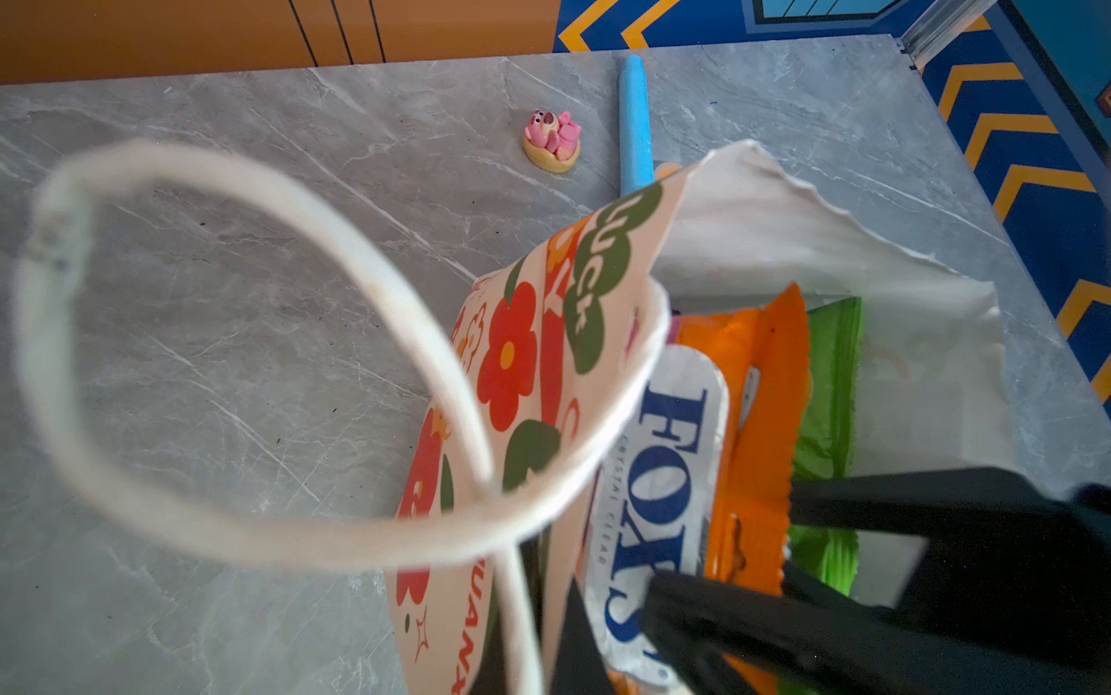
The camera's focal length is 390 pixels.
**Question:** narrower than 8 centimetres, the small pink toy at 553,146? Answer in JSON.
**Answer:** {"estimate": true}

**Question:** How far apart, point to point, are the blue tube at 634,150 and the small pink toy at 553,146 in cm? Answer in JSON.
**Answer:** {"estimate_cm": 8.5}

